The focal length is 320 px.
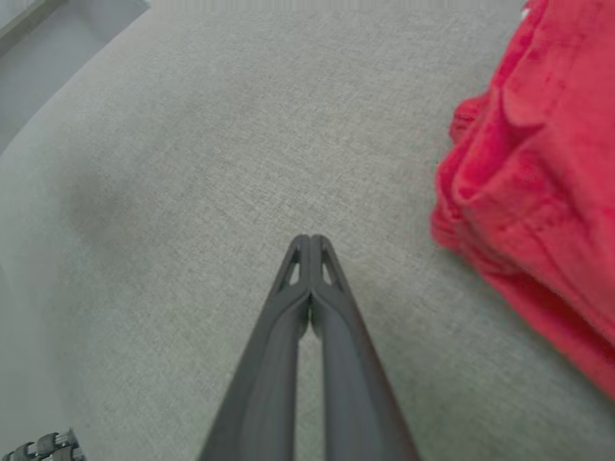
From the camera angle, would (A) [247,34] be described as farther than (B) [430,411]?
Yes

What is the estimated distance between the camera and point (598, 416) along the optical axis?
0.094 m

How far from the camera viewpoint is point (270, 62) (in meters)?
0.238

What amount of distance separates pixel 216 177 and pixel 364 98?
0.103 metres

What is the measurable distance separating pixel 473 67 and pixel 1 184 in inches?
17.11

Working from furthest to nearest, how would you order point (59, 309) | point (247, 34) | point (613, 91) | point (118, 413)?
point (247, 34) → point (59, 309) → point (118, 413) → point (613, 91)

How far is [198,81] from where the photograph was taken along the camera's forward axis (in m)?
0.257

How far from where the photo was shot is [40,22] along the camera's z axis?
225.5cm

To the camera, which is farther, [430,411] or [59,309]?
[59,309]

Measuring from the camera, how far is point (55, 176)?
276mm

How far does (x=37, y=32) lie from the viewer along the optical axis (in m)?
2.271

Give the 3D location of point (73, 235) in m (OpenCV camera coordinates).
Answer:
(-0.174, 0.003, 0.233)

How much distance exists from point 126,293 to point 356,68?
203 millimetres

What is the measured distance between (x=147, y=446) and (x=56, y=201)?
0.217 metres

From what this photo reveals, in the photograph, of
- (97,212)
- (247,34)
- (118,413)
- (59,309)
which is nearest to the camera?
(118,413)

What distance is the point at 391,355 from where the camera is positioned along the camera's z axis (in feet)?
0.406

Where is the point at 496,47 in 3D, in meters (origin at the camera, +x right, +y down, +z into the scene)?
(0.112, -0.109, 0.178)

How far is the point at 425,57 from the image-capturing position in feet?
0.625

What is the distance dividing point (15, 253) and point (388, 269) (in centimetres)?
30.2

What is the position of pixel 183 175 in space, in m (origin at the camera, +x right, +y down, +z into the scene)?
(-0.083, -0.037, 0.211)

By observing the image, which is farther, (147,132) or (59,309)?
(147,132)

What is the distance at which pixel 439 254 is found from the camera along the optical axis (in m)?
0.132

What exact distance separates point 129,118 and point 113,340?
18.6cm
